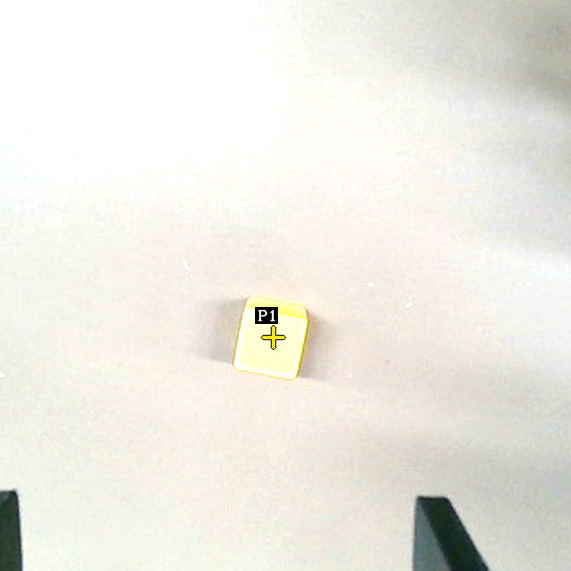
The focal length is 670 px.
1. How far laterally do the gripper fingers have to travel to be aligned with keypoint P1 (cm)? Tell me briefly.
For keypoint P1: 1.8 centimeters right.
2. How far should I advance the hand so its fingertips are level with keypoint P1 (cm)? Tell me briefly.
36.5 centimeters in the pointing direction.
